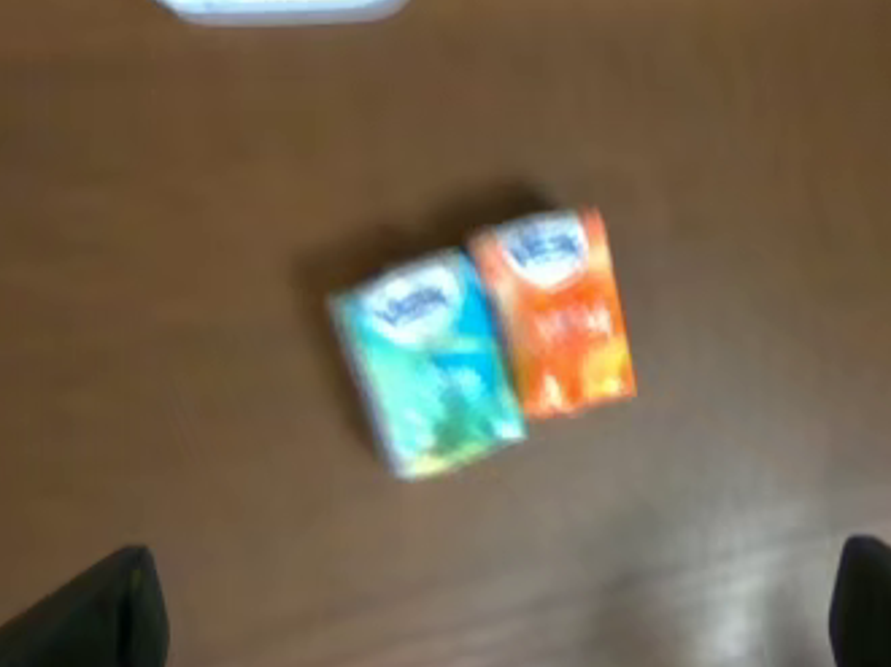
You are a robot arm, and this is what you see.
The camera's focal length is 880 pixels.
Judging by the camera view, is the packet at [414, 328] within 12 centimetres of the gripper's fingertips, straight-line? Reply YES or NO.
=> NO
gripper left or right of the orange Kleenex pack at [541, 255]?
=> left
